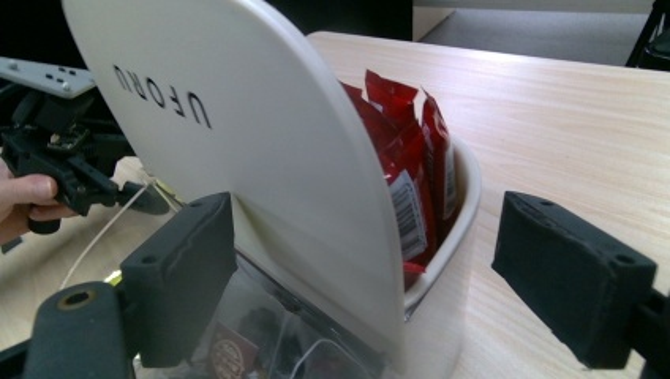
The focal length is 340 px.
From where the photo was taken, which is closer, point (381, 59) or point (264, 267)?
point (264, 267)

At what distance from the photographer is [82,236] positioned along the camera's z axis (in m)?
0.37

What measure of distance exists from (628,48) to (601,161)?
1435 millimetres

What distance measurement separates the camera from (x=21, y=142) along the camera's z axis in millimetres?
269

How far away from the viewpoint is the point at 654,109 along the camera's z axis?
0.962 feet

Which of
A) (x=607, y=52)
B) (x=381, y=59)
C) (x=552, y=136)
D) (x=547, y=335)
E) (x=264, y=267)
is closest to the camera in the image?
(x=264, y=267)

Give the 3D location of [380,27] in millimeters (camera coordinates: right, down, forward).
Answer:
(168, -594, 1258)

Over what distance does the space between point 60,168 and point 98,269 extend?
107 millimetres

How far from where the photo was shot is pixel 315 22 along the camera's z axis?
1.02 metres

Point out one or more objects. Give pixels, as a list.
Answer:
- white lid (239, 133)

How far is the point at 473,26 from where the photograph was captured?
1.71m

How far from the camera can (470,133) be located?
329 millimetres

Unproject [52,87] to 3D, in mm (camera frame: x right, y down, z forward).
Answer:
(-219, -79, 265)

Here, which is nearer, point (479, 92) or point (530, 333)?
point (530, 333)

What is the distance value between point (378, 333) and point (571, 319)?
0.04 m

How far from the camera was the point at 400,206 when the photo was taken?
0.332 feet

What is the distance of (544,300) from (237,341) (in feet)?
0.32

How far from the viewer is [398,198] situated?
100mm
